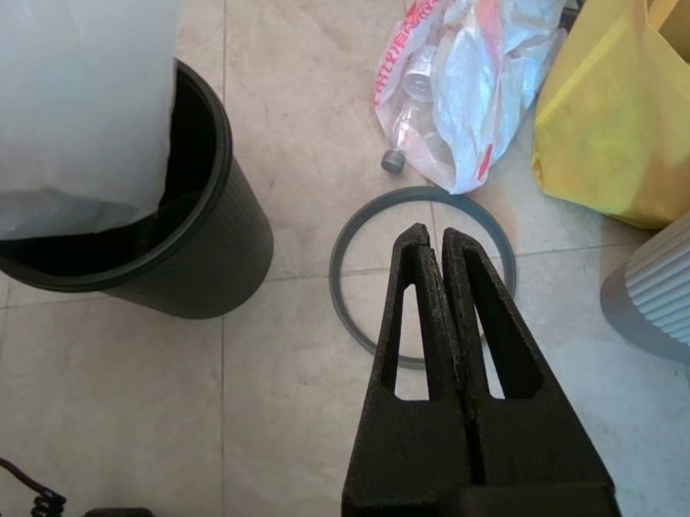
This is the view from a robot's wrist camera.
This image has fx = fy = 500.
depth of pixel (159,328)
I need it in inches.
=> 27.7 inches
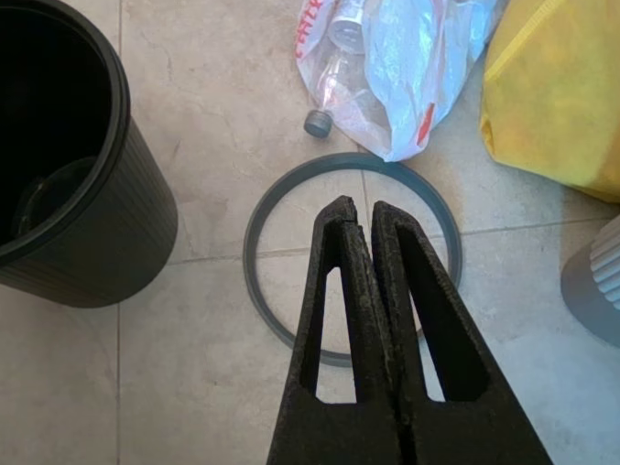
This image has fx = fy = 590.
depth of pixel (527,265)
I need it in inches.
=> 26.6 inches
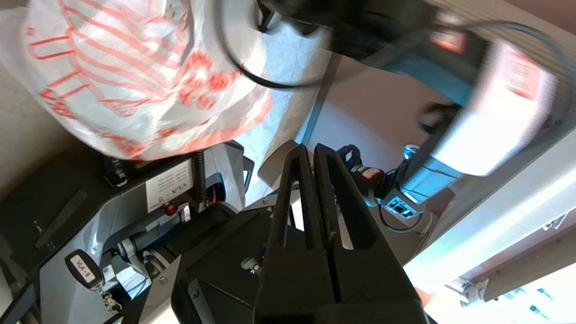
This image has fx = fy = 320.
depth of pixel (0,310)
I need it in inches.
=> 25.9 inches
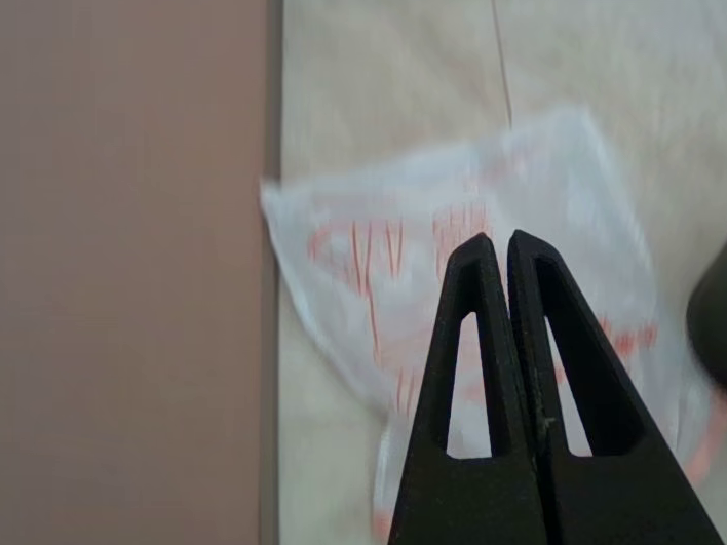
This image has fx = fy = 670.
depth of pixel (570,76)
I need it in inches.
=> 34.5 inches
